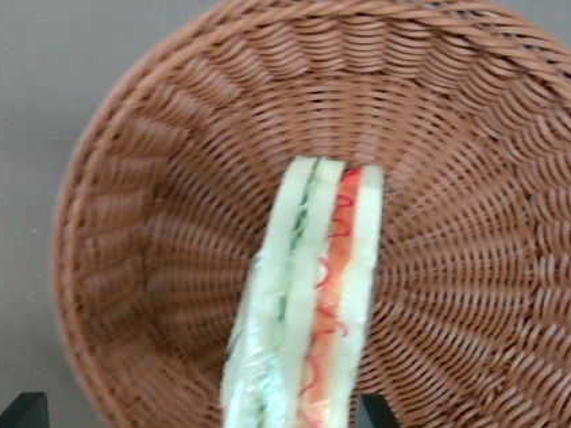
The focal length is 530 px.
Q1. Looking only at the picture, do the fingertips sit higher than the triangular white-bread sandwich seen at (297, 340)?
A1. no

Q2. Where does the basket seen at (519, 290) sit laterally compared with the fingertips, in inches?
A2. right: 6.4 inches

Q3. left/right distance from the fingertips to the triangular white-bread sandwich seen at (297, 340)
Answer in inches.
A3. right: 1.3 inches

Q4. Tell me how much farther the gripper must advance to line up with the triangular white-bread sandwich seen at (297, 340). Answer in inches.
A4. 2.1 inches

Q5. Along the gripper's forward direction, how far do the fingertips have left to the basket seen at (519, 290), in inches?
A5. 4.9 inches

